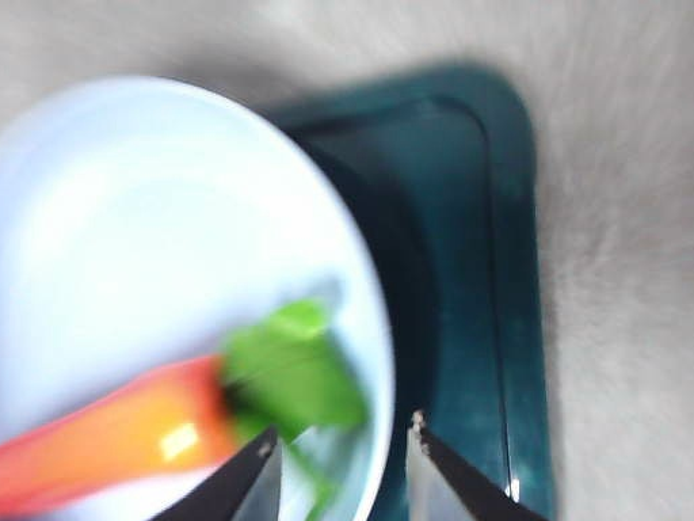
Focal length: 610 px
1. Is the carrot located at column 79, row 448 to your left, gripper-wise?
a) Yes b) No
a)
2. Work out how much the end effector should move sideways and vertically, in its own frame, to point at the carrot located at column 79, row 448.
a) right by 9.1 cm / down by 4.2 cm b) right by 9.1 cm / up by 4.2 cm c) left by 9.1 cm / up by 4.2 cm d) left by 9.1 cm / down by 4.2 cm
d)
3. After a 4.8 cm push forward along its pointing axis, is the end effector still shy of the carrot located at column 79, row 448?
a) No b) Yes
b)
